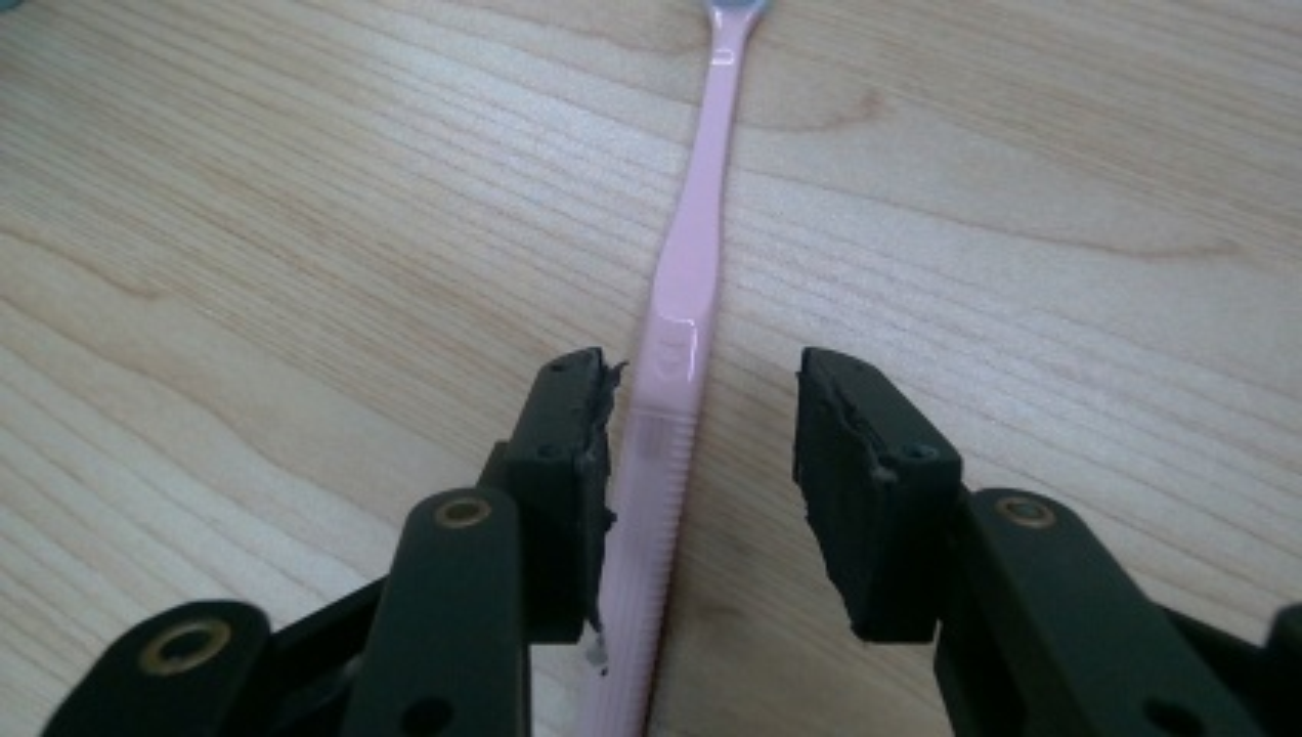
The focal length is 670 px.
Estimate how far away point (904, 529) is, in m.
0.07
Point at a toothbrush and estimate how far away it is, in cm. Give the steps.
Location: (677, 330)
Endpoints: (637, 362), (704, 373)
Size in the image = sqrt((704 - 637)**2 + (373 - 362)**2) = 68 px
Physical size ~ 1.2 cm
Depth = focal length * physical size / size in the image = 670 * 1.2 / 68 = 11.8 cm
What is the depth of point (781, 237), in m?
0.12
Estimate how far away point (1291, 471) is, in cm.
11.2
